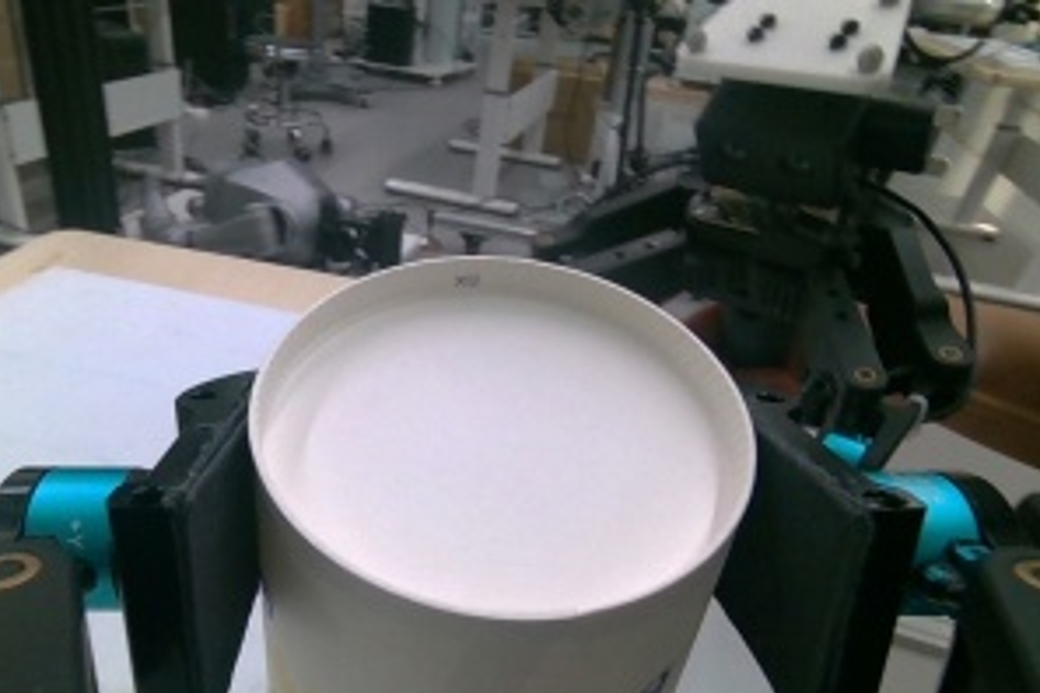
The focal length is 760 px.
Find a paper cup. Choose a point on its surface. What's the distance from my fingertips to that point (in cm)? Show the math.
Where the fingertips would meet: at (474, 469), depth ≈ 11.4 cm
Paper cup: at (505, 446), depth ≈ 9.1 cm
Forward = object depth - fingertip depth = 9.1 - 11.4 = -2.3 cm
Right of the fingertips ≈ 0.2 cm
Down from the fingertips ≈ -0.4 cm
Distance = √(forward² + right² + down²) = √((-2.3)² + 0.2² + (-0.4)²) = 2.3 cm
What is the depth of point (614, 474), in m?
0.088
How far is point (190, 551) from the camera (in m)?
0.075
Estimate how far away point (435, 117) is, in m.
3.903
